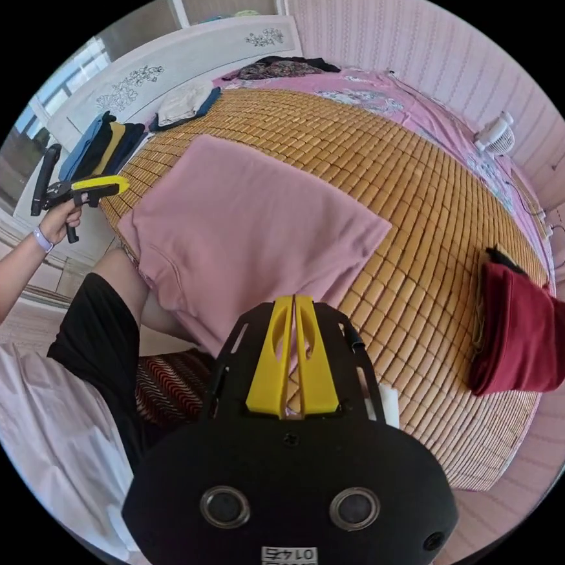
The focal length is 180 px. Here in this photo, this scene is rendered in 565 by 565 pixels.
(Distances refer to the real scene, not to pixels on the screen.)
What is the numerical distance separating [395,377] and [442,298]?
0.599 feet

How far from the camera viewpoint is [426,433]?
199 mm

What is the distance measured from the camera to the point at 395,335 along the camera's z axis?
0.264 meters

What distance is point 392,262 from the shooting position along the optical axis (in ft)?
0.984

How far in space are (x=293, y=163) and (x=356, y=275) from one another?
321mm

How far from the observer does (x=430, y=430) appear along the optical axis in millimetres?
199

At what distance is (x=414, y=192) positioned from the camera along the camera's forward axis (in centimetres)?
34.7

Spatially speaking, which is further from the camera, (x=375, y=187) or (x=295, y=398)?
(x=375, y=187)

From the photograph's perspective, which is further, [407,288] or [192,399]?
[192,399]

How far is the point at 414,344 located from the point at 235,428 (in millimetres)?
332

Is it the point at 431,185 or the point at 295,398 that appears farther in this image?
the point at 431,185

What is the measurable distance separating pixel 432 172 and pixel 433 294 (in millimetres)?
395

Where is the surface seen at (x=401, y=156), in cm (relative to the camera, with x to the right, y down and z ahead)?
(33.9, -37.8, 39.1)

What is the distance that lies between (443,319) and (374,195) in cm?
29.9

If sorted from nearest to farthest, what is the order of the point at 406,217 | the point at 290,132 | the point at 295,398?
1. the point at 295,398
2. the point at 406,217
3. the point at 290,132

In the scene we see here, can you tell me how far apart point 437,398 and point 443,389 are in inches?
0.87

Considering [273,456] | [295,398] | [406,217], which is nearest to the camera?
[273,456]

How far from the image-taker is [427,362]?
0.794 ft

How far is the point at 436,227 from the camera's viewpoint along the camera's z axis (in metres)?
0.320

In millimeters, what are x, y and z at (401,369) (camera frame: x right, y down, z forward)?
(203, 146, 247)

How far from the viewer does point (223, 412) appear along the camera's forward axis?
0.169 feet

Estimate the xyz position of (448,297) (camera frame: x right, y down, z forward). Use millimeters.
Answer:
(333, 23, 271)

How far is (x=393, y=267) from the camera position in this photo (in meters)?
0.297
